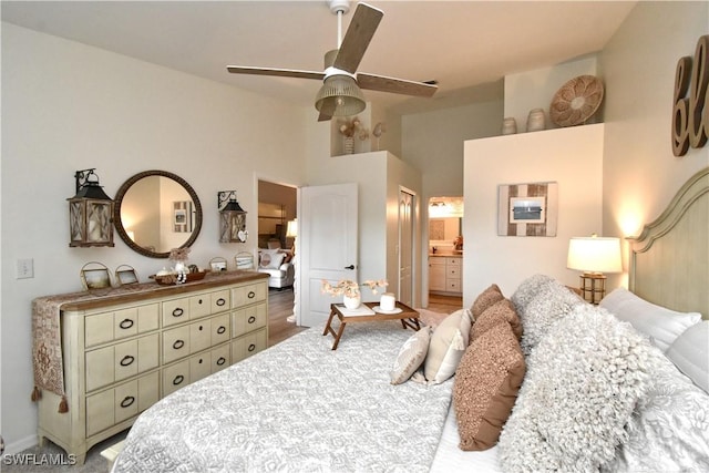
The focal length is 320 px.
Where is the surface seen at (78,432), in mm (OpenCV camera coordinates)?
(-1615, 1146, 1877)

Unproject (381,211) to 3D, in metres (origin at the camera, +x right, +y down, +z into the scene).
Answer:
(0.35, -0.33, 4.12)

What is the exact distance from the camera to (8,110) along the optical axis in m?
2.04

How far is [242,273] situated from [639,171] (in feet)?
10.9

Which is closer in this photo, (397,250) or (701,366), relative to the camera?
(701,366)

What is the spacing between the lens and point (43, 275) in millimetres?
2168

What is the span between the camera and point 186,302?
2.44 meters

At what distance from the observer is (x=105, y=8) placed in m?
2.11

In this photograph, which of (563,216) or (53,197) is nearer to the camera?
(53,197)

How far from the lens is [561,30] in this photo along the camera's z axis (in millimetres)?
2623

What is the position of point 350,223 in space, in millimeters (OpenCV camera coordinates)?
(-49, -169, 4090)

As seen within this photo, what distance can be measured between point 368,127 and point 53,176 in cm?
334

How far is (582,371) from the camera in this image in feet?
2.83

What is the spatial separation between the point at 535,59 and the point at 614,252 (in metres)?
2.04

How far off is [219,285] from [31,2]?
215cm

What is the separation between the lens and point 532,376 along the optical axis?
1055 mm

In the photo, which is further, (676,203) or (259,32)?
(259,32)

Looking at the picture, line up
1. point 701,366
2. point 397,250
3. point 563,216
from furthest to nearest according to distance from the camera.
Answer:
point 397,250, point 563,216, point 701,366

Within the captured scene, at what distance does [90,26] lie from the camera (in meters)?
2.23

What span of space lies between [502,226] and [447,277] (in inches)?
134

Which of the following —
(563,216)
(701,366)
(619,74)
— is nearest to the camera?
(701,366)

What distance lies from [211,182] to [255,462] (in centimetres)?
282

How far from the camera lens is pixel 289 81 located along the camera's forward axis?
3439mm
